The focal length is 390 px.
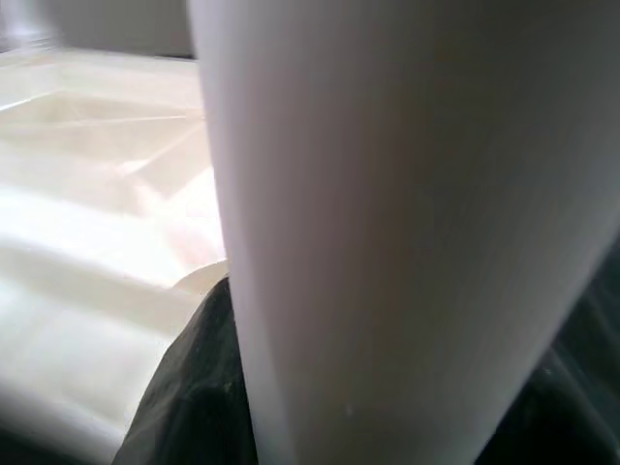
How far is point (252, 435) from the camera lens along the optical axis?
61 mm

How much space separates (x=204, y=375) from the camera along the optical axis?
0.058 metres

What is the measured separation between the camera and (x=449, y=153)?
0.049 metres

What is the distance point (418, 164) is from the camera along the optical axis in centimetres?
5.0

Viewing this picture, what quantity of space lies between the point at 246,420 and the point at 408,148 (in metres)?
0.047

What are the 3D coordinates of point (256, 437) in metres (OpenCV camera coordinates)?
(-0.009, 0.034, 0.063)

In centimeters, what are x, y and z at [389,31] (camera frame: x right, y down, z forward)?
(0.9, -2.3, 4.5)

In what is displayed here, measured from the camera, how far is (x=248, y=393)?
0.205 feet

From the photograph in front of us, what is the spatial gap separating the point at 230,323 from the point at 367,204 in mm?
31

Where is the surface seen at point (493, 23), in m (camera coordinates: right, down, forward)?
(0.020, -0.022, 0.043)

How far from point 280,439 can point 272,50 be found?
2.24 inches

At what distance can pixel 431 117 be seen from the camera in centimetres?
4.8

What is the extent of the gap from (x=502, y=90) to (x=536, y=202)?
16mm

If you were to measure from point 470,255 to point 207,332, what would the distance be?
4.3cm

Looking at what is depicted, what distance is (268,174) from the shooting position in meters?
0.055

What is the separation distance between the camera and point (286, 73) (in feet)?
0.163

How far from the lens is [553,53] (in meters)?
0.045

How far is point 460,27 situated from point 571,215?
0.030 m
